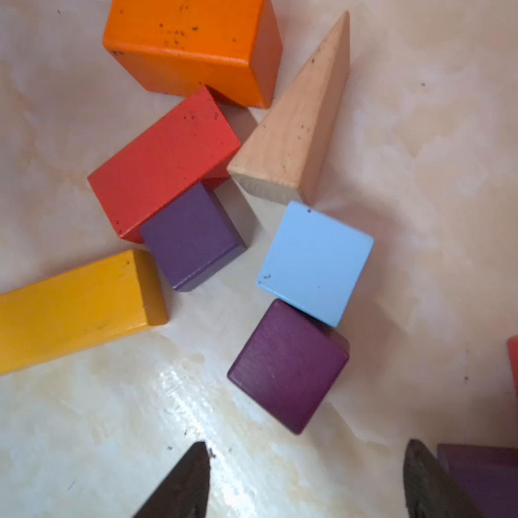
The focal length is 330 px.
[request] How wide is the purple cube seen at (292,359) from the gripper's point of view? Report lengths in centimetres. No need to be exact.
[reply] My estimate is 3 cm.
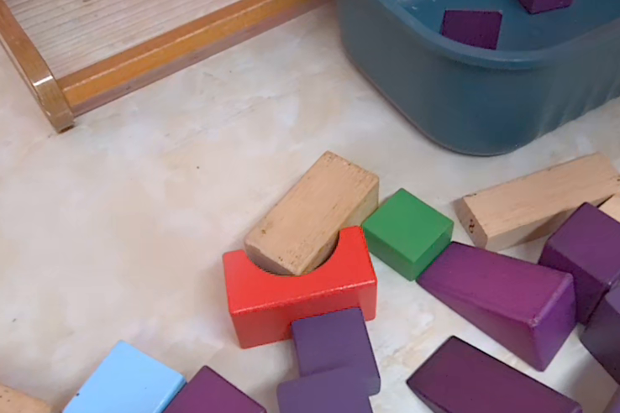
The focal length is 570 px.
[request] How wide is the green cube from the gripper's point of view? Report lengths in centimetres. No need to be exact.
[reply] My estimate is 3 cm.
